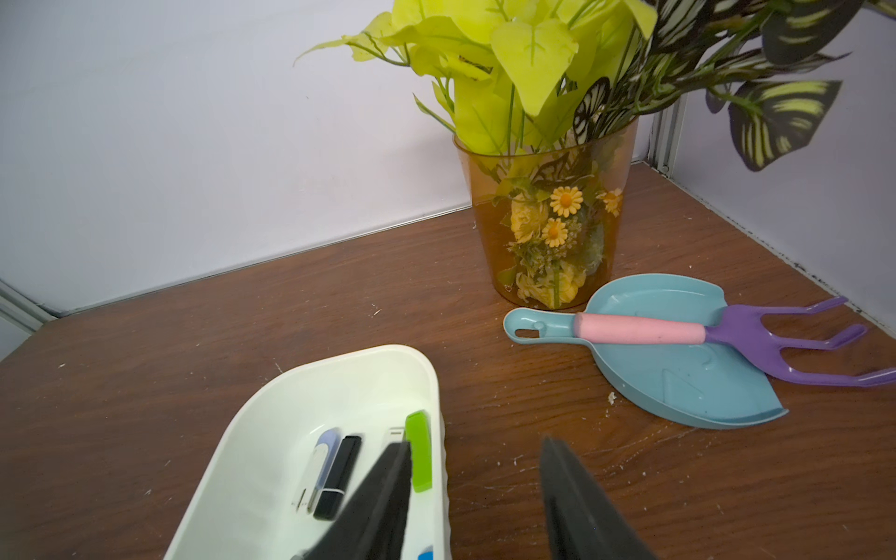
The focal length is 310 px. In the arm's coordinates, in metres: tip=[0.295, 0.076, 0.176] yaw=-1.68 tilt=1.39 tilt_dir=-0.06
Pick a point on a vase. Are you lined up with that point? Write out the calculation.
Vase: pixel (547, 232)
Where the gripper would land if lowered straight down: below the image
Error right in the image ≈ 0.062 m
Error up in the image ≈ 0.210 m
Image right, in the arm's axes = (cos(yaw), sin(yaw)) = (cos(-1.68), sin(-1.68)) = (-0.109, -0.994)
Image up, in the arm's axes = (-sin(yaw), cos(yaw)) = (0.994, -0.109)
Move = error right × image right + error up × image up = 0.062 × (-0.109, -0.994) + 0.210 × (0.994, -0.109) = (0.202, -0.085) m
Goal = tip + move = (0.295, 0.076) + (0.202, -0.085) = (0.497, -0.009) m
Distance to move = √(0.202² + (-0.085)²) = 0.219 m
Lined up (within 0.02 m)? 0.219 ≥ 0.02, so no
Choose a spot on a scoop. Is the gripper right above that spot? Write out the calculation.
Scoop: pixel (679, 378)
Where the gripper would land if lowered straight down: below the image
Error right in the image ≈ 0.144 m
Error up in the image ≈ 0.118 m
Image right, in the arm's axes = (cos(yaw), sin(yaw)) = (cos(-1.68), sin(-1.68)) = (-0.109, -0.994)
Image up, in the arm's axes = (-sin(yaw), cos(yaw)) = (0.994, -0.109)
Move = error right × image right + error up × image up = 0.144 × (-0.109, -0.994) + 0.118 × (0.994, -0.109) = (0.102, -0.156) m
Goal = tip + move = (0.295, 0.076) + (0.102, -0.156) = (0.397, -0.080) m
Distance to move = √(0.102² + (-0.156)²) = 0.186 m
Lined up (within 0.02 m)? 0.186 ≥ 0.02, so no
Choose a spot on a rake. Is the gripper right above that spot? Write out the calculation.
Rake: pixel (756, 334)
Where the gripper would land if lowered straight down: below the image
Error right in the image ≈ 0.215 m
Error up in the image ≈ 0.143 m
Image right, in the arm's axes = (cos(yaw), sin(yaw)) = (cos(-1.68), sin(-1.68)) = (-0.109, -0.994)
Image up, in the arm's axes = (-sin(yaw), cos(yaw)) = (0.994, -0.109)
Move = error right × image right + error up × image up = 0.215 × (-0.109, -0.994) + 0.143 × (0.994, -0.109) = (0.119, -0.229) m
Goal = tip + move = (0.295, 0.076) + (0.119, -0.229) = (0.414, -0.153) m
Distance to move = √(0.119² + (-0.229)²) = 0.258 m
Lined up (within 0.02 m)? 0.258 ≥ 0.02, so no
